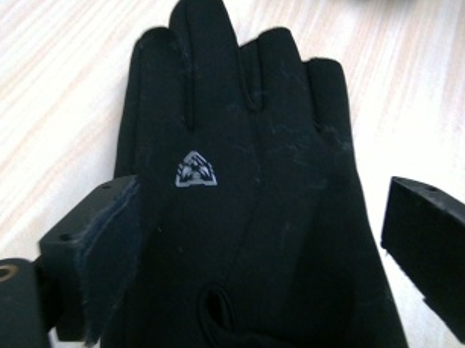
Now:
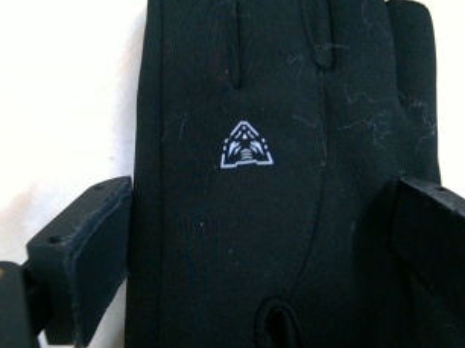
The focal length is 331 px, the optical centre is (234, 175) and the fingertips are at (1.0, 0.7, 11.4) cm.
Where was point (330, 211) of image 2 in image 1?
[260, 217]
